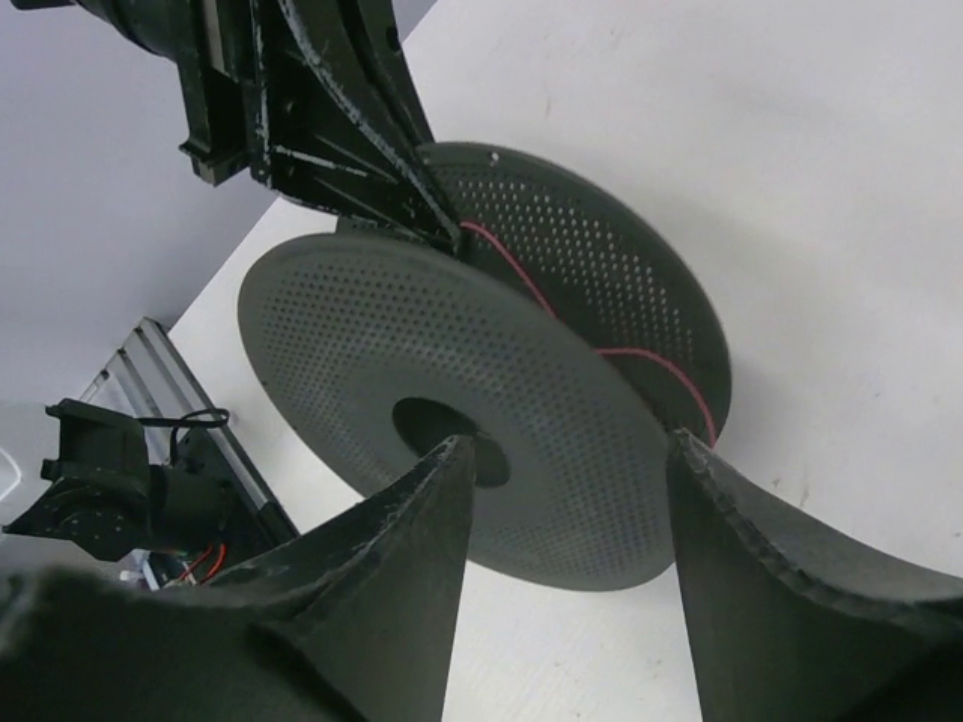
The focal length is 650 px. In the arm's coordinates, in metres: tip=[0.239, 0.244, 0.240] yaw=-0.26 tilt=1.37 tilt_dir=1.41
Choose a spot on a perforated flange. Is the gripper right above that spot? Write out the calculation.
Perforated flange: pixel (385, 330)
Spot straight below the gripper: (770, 581)
Error right in the image ≈ -0.079 m
Error up in the image ≈ 0.060 m
Image right, in the arm's axes = (cos(yaw), sin(yaw)) = (cos(-0.26), sin(-0.26)) = (0.966, -0.257)
Image up, in the arm's axes = (-sin(yaw), cos(yaw)) = (0.257, 0.966)
Move = error right × image right + error up × image up = -0.079 × (0.966, -0.257) + 0.060 × (0.257, 0.966) = (-0.061, 0.078) m
New position = tip + move = (0.239, 0.244) + (-0.061, 0.078) = (0.178, 0.322) m
Distance to move = √((-0.061)² + 0.078²) = 0.099 m
Lined up (within 0.02 m)? 0.099 ≥ 0.02, so no
